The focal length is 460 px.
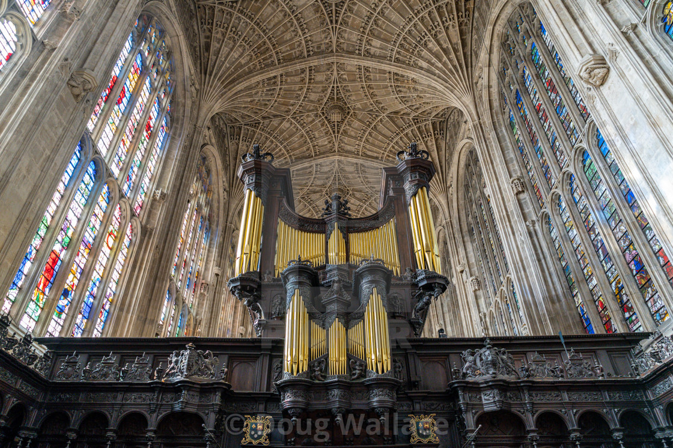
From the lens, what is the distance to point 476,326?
76.3 feet

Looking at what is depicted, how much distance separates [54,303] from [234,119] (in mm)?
17191

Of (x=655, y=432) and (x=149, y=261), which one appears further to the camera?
(x=149, y=261)

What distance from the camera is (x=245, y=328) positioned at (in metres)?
29.7

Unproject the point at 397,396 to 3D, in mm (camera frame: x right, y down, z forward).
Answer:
(1193, 3367, 9039)

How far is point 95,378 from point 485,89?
18.4 m

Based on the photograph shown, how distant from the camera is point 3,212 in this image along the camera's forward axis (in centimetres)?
869

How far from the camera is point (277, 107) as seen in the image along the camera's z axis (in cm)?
2658

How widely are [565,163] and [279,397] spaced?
11.4 metres

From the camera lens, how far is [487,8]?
64.5ft

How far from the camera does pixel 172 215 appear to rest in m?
18.0

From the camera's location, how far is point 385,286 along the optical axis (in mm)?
9914

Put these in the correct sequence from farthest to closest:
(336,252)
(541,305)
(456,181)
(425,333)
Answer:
(425,333)
(456,181)
(541,305)
(336,252)

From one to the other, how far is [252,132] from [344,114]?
18.7ft

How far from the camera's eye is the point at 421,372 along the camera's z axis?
31.6 feet

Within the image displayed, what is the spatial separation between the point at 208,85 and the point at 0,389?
16932 mm

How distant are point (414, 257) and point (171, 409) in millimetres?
6736

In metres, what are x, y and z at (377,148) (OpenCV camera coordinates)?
(2.60, -4.80, 29.20)

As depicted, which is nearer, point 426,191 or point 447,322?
point 426,191

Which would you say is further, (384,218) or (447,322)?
(447,322)

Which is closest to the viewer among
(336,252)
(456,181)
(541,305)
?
(336,252)

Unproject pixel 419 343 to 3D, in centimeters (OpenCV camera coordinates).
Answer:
(177, 254, 983)

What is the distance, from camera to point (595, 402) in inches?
344
